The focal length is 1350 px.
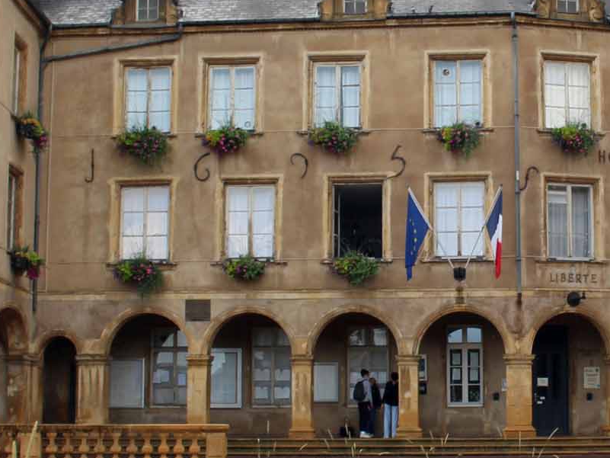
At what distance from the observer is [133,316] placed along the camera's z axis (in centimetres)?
3167

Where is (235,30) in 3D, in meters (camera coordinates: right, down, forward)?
(-1.57, -4.60, 31.67)

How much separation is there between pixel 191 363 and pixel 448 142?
761 cm

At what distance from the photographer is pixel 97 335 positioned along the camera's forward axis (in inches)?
1229

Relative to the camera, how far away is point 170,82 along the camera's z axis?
31915 mm

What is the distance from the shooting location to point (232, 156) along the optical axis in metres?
31.3

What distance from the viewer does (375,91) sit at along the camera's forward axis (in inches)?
1222

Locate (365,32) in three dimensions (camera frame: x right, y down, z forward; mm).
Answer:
(1403, -4530, 31177)

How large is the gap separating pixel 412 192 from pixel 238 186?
4.01 metres

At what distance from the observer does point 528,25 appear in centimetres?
3067

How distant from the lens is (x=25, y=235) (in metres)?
31.2

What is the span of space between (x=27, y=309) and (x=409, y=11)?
10994mm

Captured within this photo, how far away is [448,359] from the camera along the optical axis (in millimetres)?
31534

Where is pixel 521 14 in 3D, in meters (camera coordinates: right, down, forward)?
(4.95, -4.91, 30.59)

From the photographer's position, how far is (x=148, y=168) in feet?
104

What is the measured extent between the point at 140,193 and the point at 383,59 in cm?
640

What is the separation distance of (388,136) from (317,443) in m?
7.13

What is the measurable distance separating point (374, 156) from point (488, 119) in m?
2.75
